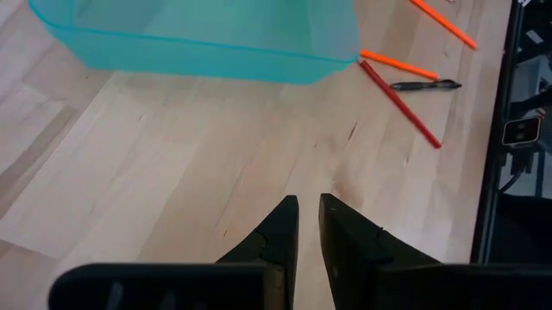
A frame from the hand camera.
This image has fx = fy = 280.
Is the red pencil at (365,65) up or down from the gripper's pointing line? Up
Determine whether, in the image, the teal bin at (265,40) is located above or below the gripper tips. Above
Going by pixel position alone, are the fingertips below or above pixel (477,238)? Above
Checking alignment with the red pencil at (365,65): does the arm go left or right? Right
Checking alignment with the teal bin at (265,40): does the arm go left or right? Left
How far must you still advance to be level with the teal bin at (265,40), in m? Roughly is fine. 0.24 m
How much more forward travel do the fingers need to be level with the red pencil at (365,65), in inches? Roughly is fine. 11 in
